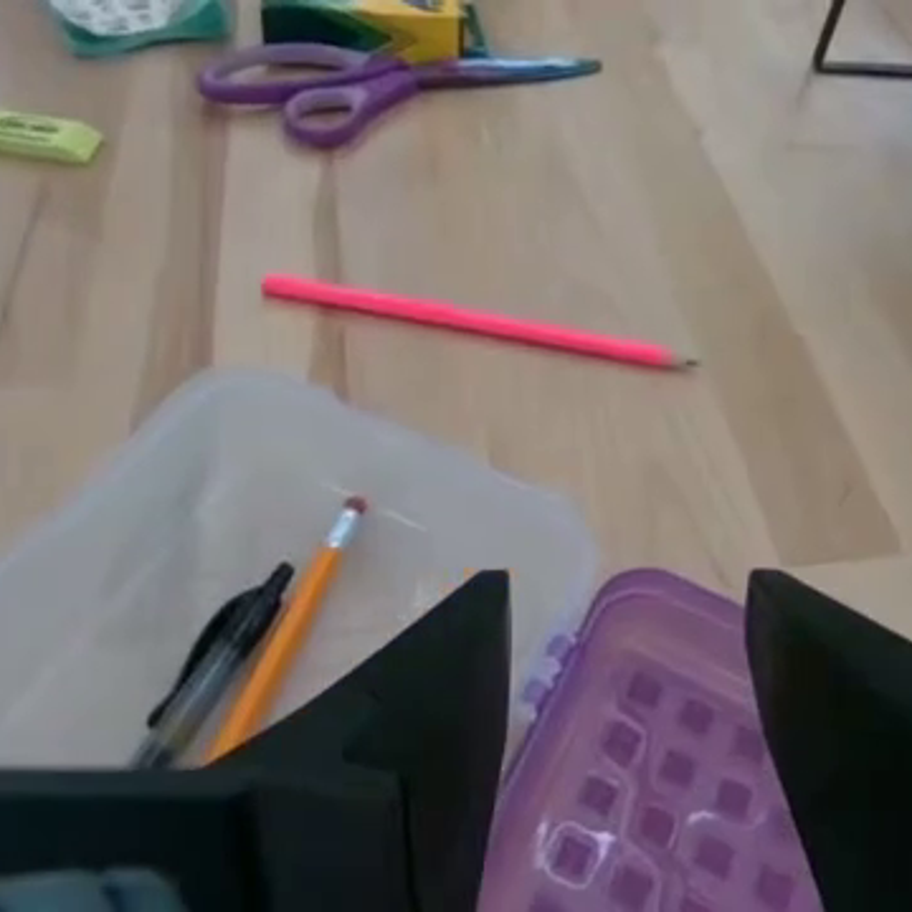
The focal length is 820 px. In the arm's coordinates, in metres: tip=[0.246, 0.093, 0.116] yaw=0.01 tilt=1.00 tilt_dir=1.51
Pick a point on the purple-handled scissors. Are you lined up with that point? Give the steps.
Purple-handled scissors: pixel (368, 82)
Where the gripper would land if lowered straight down: (535, 819)
Gap right in the image ≈ -0.087 m
Gap up in the image ≈ 0.335 m
Image right, in the arm's axes = (cos(yaw), sin(yaw)) = (cos(0.01), sin(0.01)) = (1.000, 0.010)
Image up, in the arm's axes = (-sin(yaw), cos(yaw)) = (-0.010, 1.000)
Move = gap right · image right + gap up · image up = -0.087 · (1.000, 0.010) + 0.335 · (-0.010, 1.000) = (-0.090, 0.334) m
New position = tip + move = (0.246, 0.093) + (-0.090, 0.334) = (0.156, 0.427) m
Length of the move = √((-0.090)² + 0.334²) = 0.346 m
Lined up (within 0.02 m)? 0.346 ≥ 0.02, so no
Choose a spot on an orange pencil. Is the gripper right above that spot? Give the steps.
Orange pencil: pixel (285, 642)
Where the gripper would land if lowered straight down: (535, 819)
Gap right in the image ≈ -0.071 m
Gap up in the image ≈ 0.044 m
Image right, in the arm's axes = (cos(yaw), sin(yaw)) = (cos(0.01), sin(0.01)) = (1.000, 0.010)
Image up, in the arm's axes = (-sin(yaw), cos(yaw)) = (-0.010, 1.000)
Move = gap right · image right + gap up · image up = -0.071 · (1.000, 0.010) + 0.044 · (-0.010, 1.000) = (-0.071, 0.043) m
New position = tip + move = (0.246, 0.093) + (-0.071, 0.043) = (0.175, 0.136) m
Length of the move = √((-0.071)² + 0.043²) = 0.083 m
Lined up (within 0.02 m)? 0.083 ≥ 0.02, so no
